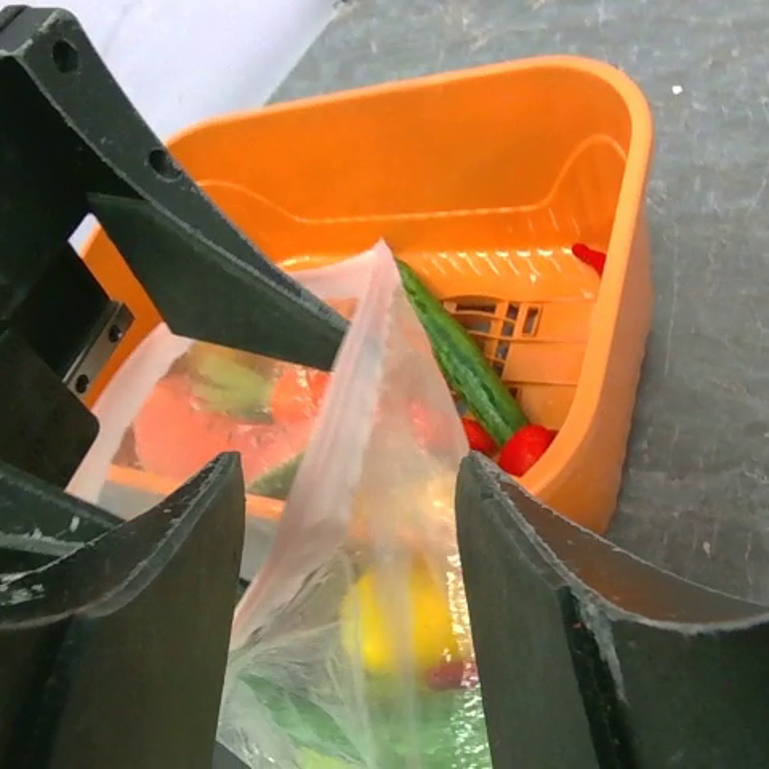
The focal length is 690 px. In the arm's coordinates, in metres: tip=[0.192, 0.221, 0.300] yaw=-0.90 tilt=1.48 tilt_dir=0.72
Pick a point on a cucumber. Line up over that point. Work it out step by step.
Cucumber: pixel (471, 377)
Spot straight below the gripper: (600, 686)
Error right in the image ≈ -0.036 m
Error up in the image ≈ 0.175 m
Image right, in the arm's axes = (cos(yaw), sin(yaw)) = (cos(-0.90), sin(-0.90)) = (0.622, -0.783)
Image up, in the arm's axes = (-sin(yaw), cos(yaw)) = (0.783, 0.622)
Move = error right * image right + error up * image up = -0.036 * (0.622, -0.783) + 0.175 * (0.783, 0.622) = (0.115, 0.137) m
Goal = tip + move = (0.192, 0.221) + (0.115, 0.137) = (0.307, 0.358) m
Length of the move = sqrt(0.115^2 + 0.137^2) = 0.179 m
Already lined up (within 0.02 m)? 0.179 >= 0.02, so no
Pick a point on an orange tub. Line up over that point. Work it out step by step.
Orange tub: pixel (476, 164)
Spot straight below the gripper: (600, 686)
Error right in the image ≈ -0.003 m
Error up in the image ≈ 0.301 m
Image right, in the arm's axes = (cos(yaw), sin(yaw)) = (cos(-0.90), sin(-0.90)) = (0.622, -0.783)
Image up, in the arm's axes = (-sin(yaw), cos(yaw)) = (0.783, 0.622)
Move = error right * image right + error up * image up = -0.003 * (0.622, -0.783) + 0.301 * (0.783, 0.622) = (0.234, 0.190) m
Goal = tip + move = (0.192, 0.221) + (0.234, 0.190) = (0.426, 0.411) m
Length of the move = sqrt(0.234^2 + 0.190^2) = 0.301 m
Already lined up (within 0.02 m)? 0.301 >= 0.02, so no
